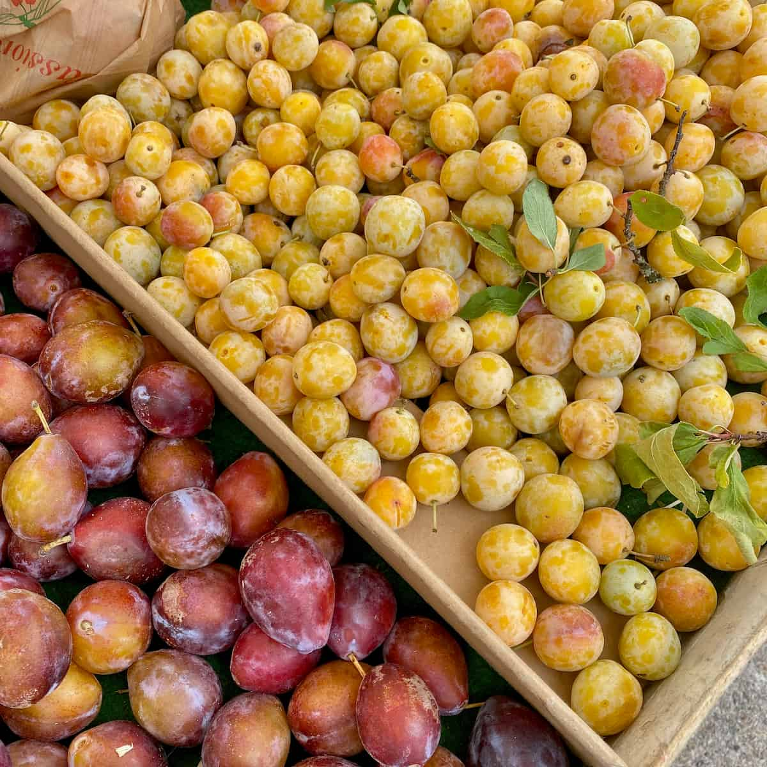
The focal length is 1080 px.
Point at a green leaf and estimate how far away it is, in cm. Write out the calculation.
Pixel: (671, 469)
Edges: (649, 436), (702, 515)
Apparent size = sqrt((702 - 649)**2 + (515 - 436)**2) = 95 px
True size ~ 4.2 cm
Distance = focal length * true size / apparent size = 1080 * 4.2 / 95 = 47.7 cm
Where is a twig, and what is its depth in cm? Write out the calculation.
Pixel: (672, 156)
Edges: (660, 195), (686, 110)
Apparent size = sqrt((686 - 660)**2 + (195 - 110)**2) = 89 px
True size ~ 4.3 cm
Distance = focal length * true size / apparent size = 1080 * 4.3 / 89 = 52.2 cm
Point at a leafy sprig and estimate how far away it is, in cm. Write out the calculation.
Pixel: (507, 254)
Edges: (460, 315), (555, 225)
Apparent size = sqrt((555 - 460)**2 + (315 - 225)**2) = 131 px
True size ~ 6.2 cm
Distance = focal length * true size / apparent size = 1080 * 6.2 / 131 = 51.1 cm
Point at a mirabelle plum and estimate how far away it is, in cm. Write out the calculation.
Pixel: (606, 697)
Edges: (589, 666), (624, 728)
Apparent size = sqrt((624 - 589)**2 + (728 - 666)**2) = 71 px
True size ~ 3.1 cm
Distance = focal length * true size / apparent size = 1080 * 3.1 / 71 = 47.2 cm
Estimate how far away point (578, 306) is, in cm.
50.3
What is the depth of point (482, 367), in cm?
51.2
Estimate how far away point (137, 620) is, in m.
0.48
